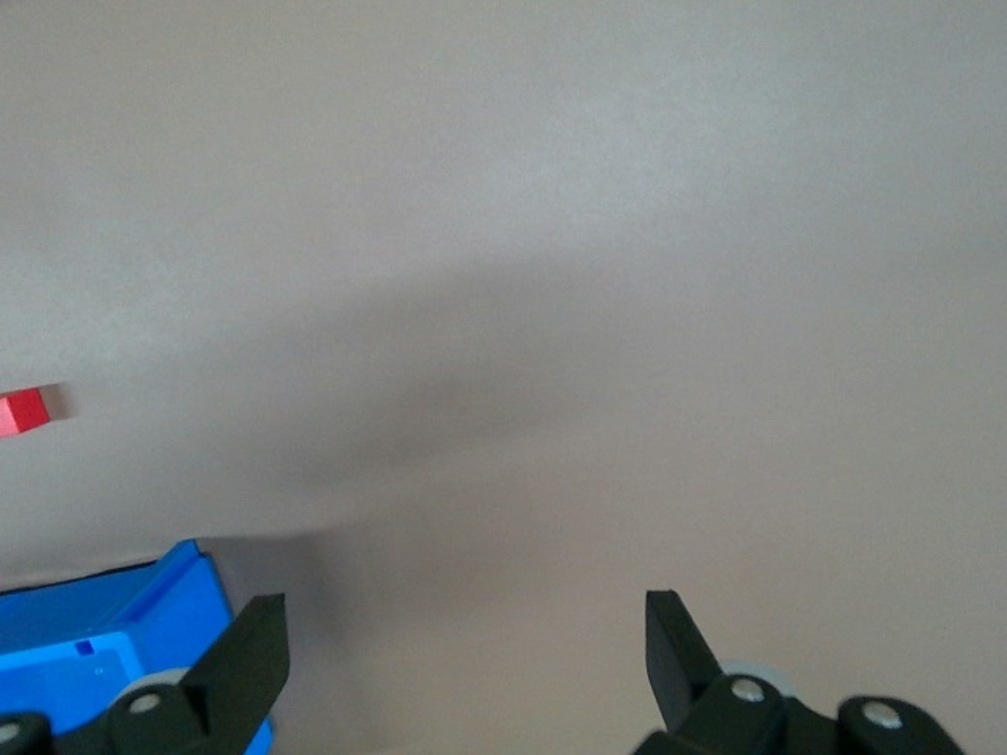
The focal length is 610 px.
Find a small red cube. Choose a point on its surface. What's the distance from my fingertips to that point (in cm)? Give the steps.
Where the fingertips would meet: pixel (466, 601), depth ~ 16.4 cm
Small red cube: pixel (22, 408), depth ~ 54.6 cm
Ahead = object depth - fingertip depth = 54.6 - 16.4 = 38.2 cm
Right of the fingertips ~ -42.7 cm
Down from the fingertips ~ -3.4 cm
Distance = sqrt(ahead**2 + right**2 + down**2) = sqrt(38.2**2 + (-42.7)**2 + (-3.4)**2) = 57.4 cm
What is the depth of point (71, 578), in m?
0.615
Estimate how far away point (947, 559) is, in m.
0.584
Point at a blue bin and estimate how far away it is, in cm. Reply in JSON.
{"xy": [82, 637], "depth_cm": 45.5}
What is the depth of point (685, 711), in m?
0.115
